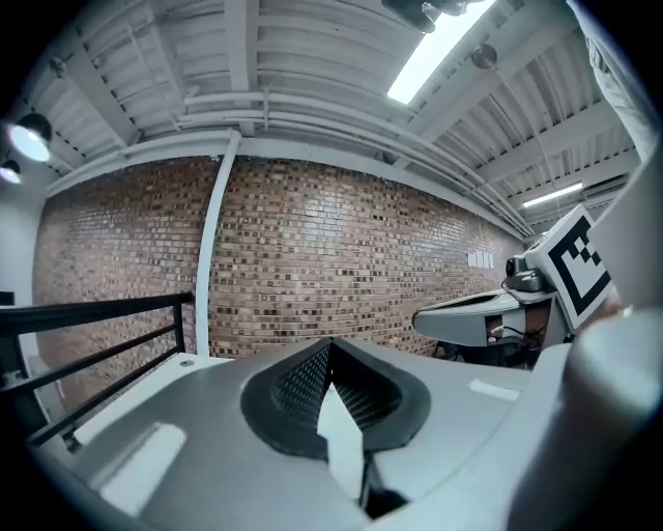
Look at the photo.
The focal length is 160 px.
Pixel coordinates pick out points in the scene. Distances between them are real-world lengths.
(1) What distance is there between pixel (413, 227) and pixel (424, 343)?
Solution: Roughly 1.44 meters.
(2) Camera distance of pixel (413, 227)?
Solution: Roughly 1.76 meters.
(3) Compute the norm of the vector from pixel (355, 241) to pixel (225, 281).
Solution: Roughly 1.24 meters.
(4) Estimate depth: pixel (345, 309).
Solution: Roughly 1.42 meters.
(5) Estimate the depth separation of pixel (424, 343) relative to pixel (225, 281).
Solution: Roughly 0.48 meters.
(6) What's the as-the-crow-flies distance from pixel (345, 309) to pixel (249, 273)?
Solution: Roughly 0.91 meters.
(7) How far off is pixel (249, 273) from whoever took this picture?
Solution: Roughly 1.22 meters.
